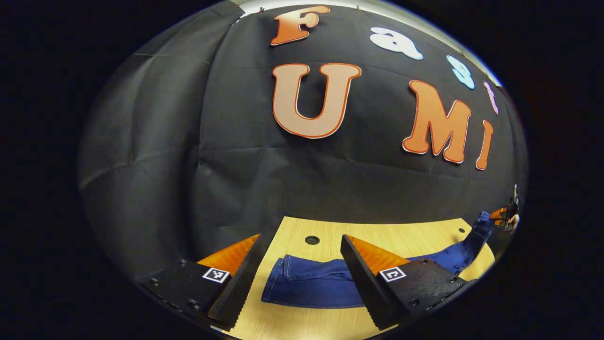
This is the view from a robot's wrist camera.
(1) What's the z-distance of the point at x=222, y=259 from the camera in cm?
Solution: It's 8.5 centimetres away.
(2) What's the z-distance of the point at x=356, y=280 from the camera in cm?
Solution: It's 8.2 centimetres away.
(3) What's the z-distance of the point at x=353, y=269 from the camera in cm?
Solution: It's 9.4 centimetres away.
